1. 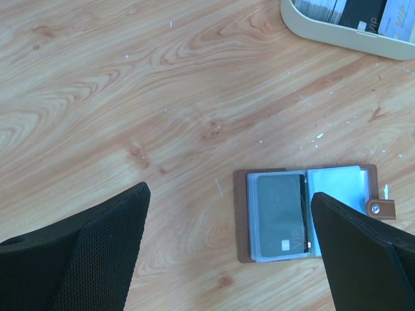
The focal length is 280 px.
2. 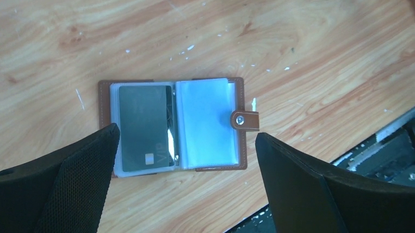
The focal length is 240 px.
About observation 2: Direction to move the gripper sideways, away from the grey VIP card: right.
